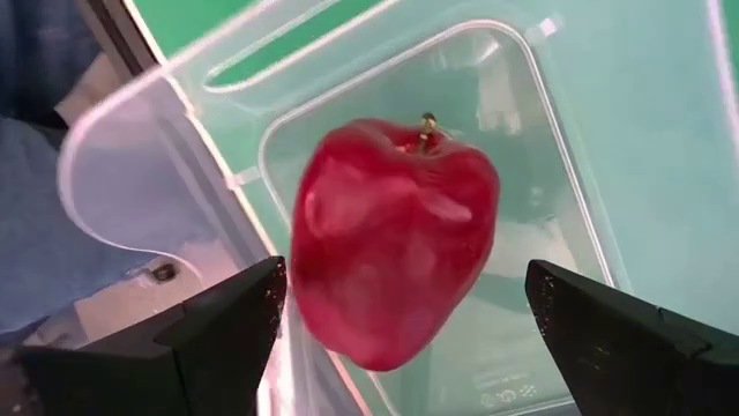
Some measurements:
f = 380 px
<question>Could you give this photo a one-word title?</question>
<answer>Apple</answer>
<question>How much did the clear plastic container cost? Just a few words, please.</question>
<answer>Can't tell from the photo.</answer>
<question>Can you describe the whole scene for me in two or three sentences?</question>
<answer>A shiny red apple, possibly artificial, with a short stem lies in a clear plastic container over a green surface. Two black gripper fingers reach in from the bottom of the view, one on either side. Some blue fabric is visible at the left edge.</answer>
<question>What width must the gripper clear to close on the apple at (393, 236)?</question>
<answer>5.6 cm</answer>
